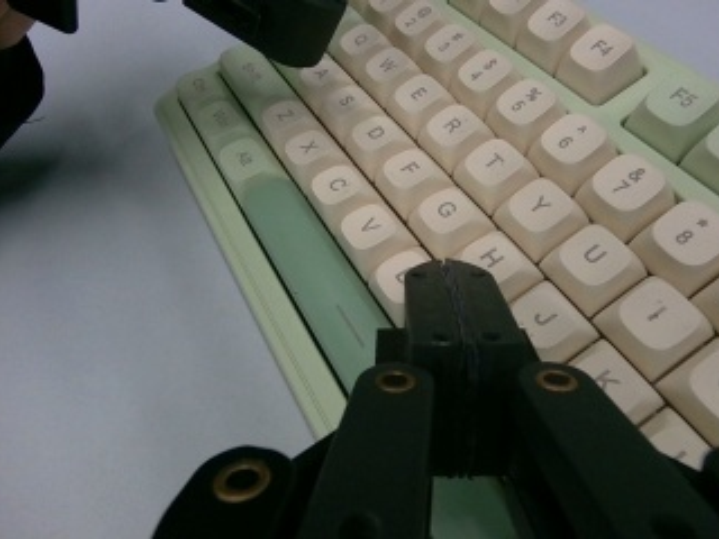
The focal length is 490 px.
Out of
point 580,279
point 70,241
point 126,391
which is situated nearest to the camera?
point 580,279

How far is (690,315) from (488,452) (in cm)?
5.9

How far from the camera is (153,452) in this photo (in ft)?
0.480

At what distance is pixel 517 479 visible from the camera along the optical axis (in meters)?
0.068

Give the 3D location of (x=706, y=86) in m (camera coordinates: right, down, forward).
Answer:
(0.088, -0.047, 0.116)

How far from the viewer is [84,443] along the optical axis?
0.504 feet

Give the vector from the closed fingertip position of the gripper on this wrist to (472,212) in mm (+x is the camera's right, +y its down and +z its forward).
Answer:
(11, -21, 15)

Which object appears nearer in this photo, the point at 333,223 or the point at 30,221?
the point at 333,223

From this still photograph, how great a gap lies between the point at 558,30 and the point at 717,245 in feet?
0.267

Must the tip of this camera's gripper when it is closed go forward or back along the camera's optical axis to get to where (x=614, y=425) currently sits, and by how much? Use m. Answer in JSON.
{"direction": "back", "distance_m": 0.058}

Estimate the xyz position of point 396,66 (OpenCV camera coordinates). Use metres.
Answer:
(0.012, -0.067, 0.161)

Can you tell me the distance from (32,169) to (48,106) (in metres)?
0.044

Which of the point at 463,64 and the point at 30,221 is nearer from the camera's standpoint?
the point at 463,64

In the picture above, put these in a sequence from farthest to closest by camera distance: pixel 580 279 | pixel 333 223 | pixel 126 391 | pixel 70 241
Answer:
pixel 70 241 > pixel 126 391 > pixel 333 223 > pixel 580 279

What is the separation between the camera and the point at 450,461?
7.3cm

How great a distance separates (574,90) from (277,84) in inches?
3.92

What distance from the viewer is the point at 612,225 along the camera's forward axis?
0.114m

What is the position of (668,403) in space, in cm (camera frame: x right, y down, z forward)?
(6.4, 2.8, 9.6)

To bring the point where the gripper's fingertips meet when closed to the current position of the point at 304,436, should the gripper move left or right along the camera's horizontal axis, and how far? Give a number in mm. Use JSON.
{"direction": "left", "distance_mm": 34}

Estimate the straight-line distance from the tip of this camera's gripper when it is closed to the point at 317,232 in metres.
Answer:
0.044

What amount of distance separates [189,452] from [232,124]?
0.105m

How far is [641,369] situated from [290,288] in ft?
0.285

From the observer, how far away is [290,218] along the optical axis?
14.3cm

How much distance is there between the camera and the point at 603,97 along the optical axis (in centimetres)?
13.5

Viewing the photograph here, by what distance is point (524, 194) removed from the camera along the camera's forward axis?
123 mm

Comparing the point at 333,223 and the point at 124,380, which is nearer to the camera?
the point at 333,223

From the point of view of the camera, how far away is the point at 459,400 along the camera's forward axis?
0.233ft
